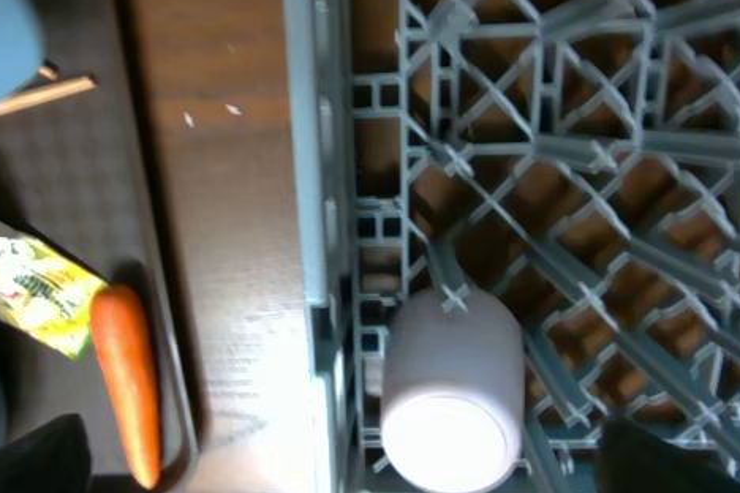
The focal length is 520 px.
### Give me the side offset to the carrot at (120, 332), measured from the fingertips. Tell me briefly.
131 mm left to line up with the carrot.

### Where do I need to move, side to side and up and down, to be pointing at the brown tray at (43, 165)? Answer in a sentence.
Translate 176 mm left and 6 mm up.

### How far must I push the gripper forward so the fingertips line up with the brown tray? Tell me briefly.
217 mm more.

### Along the direction of approach, how far does the carrot lie ahead of the tips? Tell me briefly.
Approx. 178 mm.

